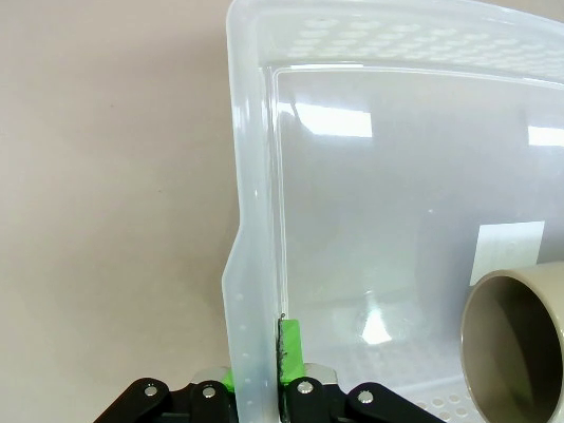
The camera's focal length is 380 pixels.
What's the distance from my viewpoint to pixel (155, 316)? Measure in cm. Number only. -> 22.1
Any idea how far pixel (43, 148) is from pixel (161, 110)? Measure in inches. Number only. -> 3.1
